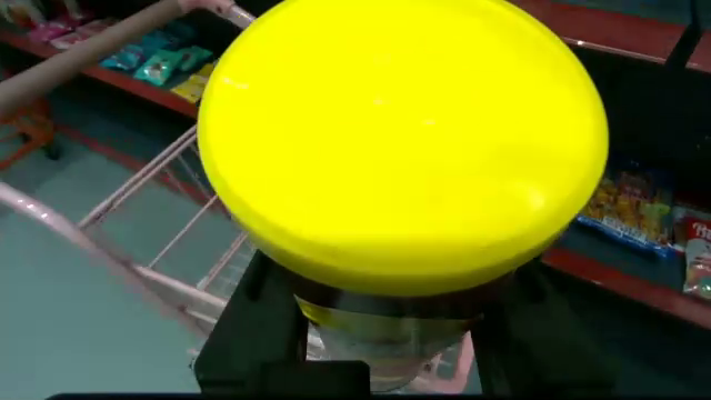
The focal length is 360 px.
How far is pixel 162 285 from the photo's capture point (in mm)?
402

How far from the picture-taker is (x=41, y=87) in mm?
374

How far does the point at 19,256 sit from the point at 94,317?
1.315 ft

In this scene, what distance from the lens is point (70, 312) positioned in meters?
1.112

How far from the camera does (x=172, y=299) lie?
0.434 meters

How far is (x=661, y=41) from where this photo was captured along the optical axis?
0.414 metres

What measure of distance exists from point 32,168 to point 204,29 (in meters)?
1.017

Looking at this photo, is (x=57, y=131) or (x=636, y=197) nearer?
(x=636, y=197)

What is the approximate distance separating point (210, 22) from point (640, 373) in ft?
4.945

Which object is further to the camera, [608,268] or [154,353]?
[154,353]

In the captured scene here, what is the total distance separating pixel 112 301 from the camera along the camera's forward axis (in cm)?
112.9

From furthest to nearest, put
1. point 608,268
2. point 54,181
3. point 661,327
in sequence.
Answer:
point 54,181 → point 661,327 → point 608,268

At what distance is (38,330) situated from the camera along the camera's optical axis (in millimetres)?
1085

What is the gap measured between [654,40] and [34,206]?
26.40 inches

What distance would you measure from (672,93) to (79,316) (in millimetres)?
1629

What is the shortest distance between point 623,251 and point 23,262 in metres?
1.722

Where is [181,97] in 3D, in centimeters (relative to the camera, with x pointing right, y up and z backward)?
(-46.1, 28.0, -94.3)

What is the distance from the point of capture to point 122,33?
0.445 m

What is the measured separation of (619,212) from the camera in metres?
0.693

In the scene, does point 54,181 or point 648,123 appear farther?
point 54,181

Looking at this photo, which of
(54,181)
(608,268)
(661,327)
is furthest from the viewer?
(54,181)

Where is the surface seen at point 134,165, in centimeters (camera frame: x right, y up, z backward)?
(-85.8, 14.9, -138.3)

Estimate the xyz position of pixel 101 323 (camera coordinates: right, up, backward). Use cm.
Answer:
(-78.5, -37.1, -109.3)
